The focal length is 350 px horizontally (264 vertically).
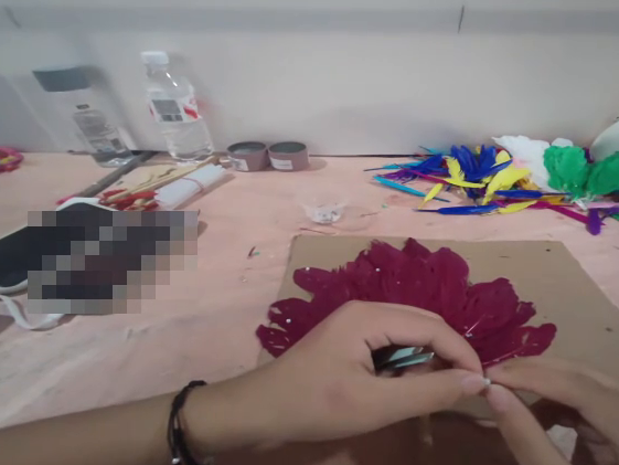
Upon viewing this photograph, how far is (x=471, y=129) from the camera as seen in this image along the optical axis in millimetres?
561

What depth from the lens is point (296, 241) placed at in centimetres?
43.4

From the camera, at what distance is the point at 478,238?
402 millimetres

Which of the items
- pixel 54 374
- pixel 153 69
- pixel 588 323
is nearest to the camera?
pixel 588 323

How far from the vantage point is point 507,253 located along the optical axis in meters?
0.373

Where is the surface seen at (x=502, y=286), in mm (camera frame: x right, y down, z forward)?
(192, 71, 331)

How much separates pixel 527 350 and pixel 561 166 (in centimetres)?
37.2

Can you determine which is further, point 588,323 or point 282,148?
point 282,148

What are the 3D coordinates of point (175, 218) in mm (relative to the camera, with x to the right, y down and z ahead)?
(-146, -23, 428)

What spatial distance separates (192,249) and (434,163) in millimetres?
410

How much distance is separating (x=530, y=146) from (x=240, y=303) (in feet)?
1.753

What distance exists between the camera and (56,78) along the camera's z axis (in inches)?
20.92

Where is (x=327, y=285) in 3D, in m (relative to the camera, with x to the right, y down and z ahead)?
(0.021, 0.067, 0.356)

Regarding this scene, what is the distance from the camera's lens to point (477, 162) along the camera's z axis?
1.730 feet

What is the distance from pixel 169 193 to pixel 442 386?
479 millimetres

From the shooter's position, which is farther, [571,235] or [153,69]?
[153,69]

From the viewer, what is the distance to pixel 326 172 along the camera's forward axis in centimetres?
58.2

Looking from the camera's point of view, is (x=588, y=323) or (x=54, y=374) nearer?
(x=588, y=323)

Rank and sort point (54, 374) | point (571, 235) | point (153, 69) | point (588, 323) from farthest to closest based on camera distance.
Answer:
point (153, 69)
point (571, 235)
point (54, 374)
point (588, 323)

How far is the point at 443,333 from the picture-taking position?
0.603 ft

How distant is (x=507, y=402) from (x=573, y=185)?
43.1cm

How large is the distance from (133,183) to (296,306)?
41.4cm

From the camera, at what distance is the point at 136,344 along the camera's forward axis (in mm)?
337
